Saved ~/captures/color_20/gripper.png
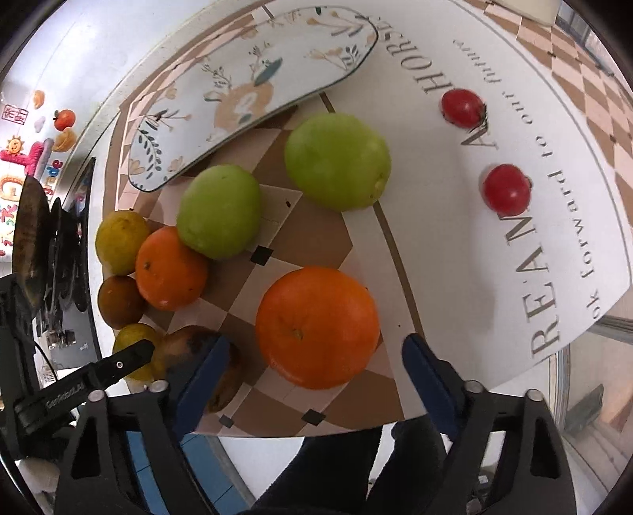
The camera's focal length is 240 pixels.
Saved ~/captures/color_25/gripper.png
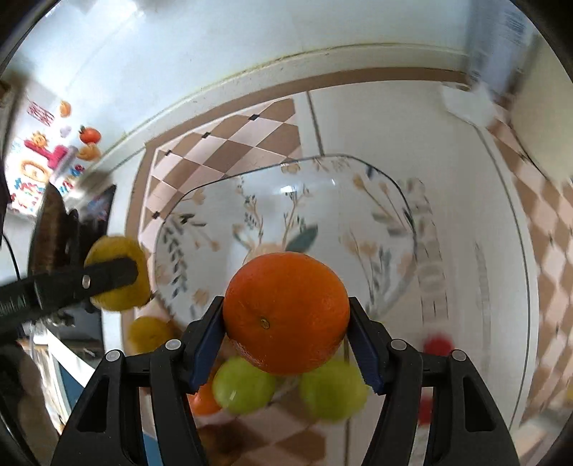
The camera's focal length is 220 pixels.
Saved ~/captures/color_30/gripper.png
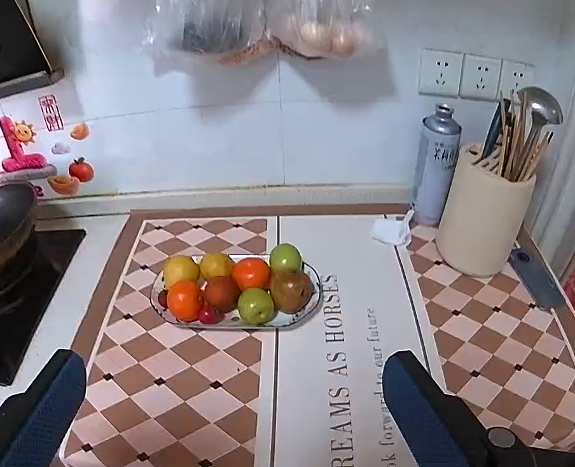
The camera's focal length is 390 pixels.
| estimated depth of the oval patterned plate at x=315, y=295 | 24.5 inches |
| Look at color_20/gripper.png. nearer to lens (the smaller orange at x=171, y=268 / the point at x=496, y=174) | the point at x=496, y=174 |
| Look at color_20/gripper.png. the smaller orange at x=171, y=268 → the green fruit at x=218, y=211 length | 2.2 inches |
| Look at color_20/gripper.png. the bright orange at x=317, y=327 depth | 4.3 inches |
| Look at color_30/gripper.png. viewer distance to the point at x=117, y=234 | 30.7 inches |
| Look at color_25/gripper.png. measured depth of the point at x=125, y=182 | 14.0 inches |
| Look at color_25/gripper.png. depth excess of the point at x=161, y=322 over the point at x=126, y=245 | 4.0 inches |
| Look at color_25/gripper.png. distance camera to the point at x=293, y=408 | 7.0 inches |
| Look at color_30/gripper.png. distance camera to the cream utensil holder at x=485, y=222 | 23.9 inches |
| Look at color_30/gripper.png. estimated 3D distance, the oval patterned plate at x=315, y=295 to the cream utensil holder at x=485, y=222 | 12.4 inches |
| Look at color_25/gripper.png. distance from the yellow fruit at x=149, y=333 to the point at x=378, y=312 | 9.0 inches |
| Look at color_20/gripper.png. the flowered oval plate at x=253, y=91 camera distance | 6.7 inches |
